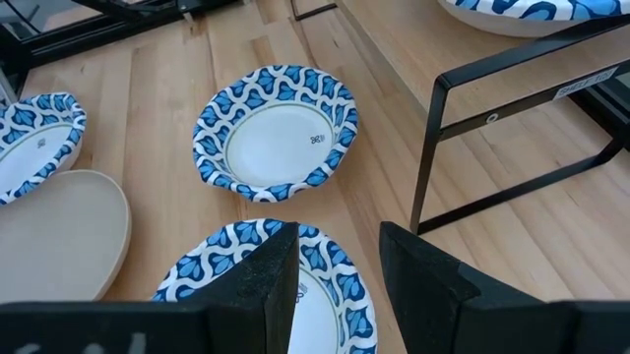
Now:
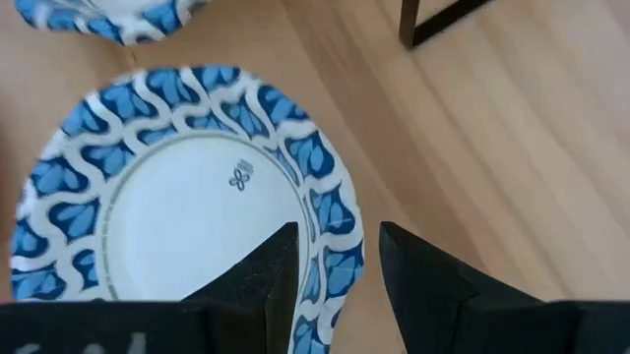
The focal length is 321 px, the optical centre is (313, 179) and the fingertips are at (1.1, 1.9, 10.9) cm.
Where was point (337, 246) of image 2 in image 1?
[360, 345]
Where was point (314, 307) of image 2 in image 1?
out of view
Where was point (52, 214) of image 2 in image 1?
[178, 291]
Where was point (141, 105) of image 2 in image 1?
[254, 237]
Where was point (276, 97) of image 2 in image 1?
[337, 249]
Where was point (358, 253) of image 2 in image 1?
[373, 351]
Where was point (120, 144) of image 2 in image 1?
[230, 256]
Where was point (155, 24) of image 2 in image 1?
[274, 194]
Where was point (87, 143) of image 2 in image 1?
[214, 251]
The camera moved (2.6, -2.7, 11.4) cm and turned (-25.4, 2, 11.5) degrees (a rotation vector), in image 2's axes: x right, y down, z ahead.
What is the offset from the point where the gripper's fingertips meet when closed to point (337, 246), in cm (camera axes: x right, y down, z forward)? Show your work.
In image 1: (360, 345)
Lens distortion: small
Corrected for the turn = (360, 345) rotated by (25.4, -2, -11.5) degrees = (359, 181)
Shift in y = 181 − 246 = -65 px
Pixels from centre = 181 − 179 = 2 px
Depth = (focal length × move down − pixels from centre × move ahead) ÷ shift = (321 × (-2.7) − 2 × 11.4) ÷ (-65) = (-866.7 − 22.8) ÷ (-65) = -889.5 ÷ (-65) = 13.7 cm
Right of the camera = (x − centre x) × depth ÷ focal length = (337 − 313) × 13.7 ÷ 321 = 1.0 cm
Down from the camera = (y − centre y) × depth ÷ focal length = (246 − 179) × 13.7 ÷ 321 = 2.9 cm
Offset = (right, down, depth) − fingertips = (1.0, 2.9, 13.7) − (1.1, 1.9, 10.9) = (-0.1, 1.0, 2.8) cm
Would closing now pinch that exact spot? no
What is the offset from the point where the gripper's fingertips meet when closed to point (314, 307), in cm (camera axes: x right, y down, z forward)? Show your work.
In image 1: out of view, so can't triangulate
Depth ≈ 14.3 cm
Right of the camera = (x − centre x) × depth ÷ focal length = (314 − 313) × 14.3 ÷ 321 = 0.0 cm
Down from the camera = (y − centre y) × depth ÷ focal length = (307 − 179) × 14.3 ÷ 321 = 5.7 cm
Offset = (right, down, depth) − fingertips = (0.0, 5.7, 14.3) − (1.1, 1.9, 10.9) = (-1.1, 3.8, 3.4) cm
Would closing now pinch that exact spot? no
